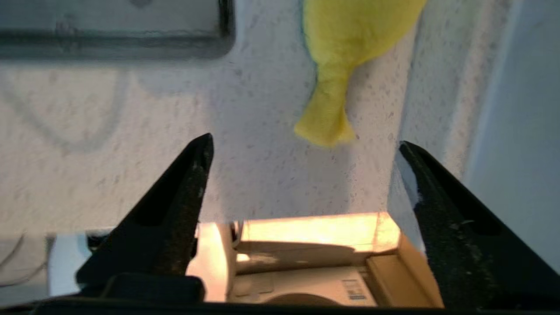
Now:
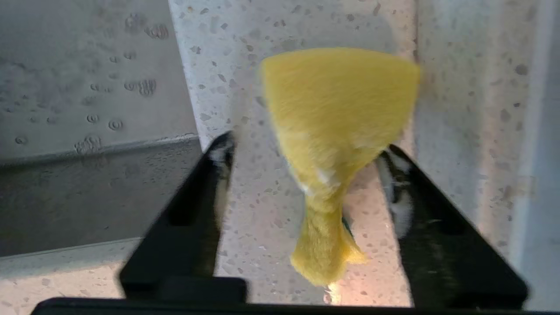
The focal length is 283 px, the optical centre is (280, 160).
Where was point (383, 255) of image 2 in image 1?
[371, 111]
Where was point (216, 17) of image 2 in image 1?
out of view
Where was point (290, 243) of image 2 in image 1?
[296, 85]
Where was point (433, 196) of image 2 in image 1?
on the gripper
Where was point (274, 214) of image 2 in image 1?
[287, 54]
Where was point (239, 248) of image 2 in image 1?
[252, 83]
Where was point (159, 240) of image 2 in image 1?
on the gripper
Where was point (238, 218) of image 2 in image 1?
[256, 52]
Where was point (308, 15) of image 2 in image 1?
out of view
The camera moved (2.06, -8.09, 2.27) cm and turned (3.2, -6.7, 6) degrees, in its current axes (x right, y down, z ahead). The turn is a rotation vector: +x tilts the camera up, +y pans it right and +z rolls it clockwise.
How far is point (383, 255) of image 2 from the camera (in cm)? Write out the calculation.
Match in image 1: (371, 111)
Lens distortion: small
Without the rotation = (371, 111) rotated by (-3.2, 6.7, -6) degrees = (403, 114)
Shift in y = 114 - 255 = -141 px
Pixels from centre = 114 - 160 = -46 px
Depth = (focal length × move down - pixels from centre × move ahead) / shift = (283 × (-8.09) - (-46) × 2.27) / (-141) = (-2289.47 - (-104.42)) / (-141) = -2185.05 / (-141) = 15.5 cm
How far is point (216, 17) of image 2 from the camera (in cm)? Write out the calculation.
Match in image 1: out of view, so can't triangulate
Depth by eye ≈ 11.6 cm
